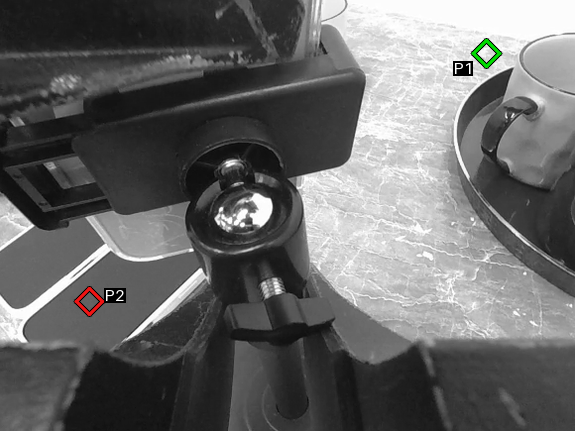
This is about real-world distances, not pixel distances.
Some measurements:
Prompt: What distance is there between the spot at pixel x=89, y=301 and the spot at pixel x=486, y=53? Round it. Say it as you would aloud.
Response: Forty-eight centimetres.

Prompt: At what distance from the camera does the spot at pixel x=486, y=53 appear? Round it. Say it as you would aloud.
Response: Forty-five centimetres.

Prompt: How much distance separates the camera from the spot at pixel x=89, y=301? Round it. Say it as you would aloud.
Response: Twenty-six centimetres.

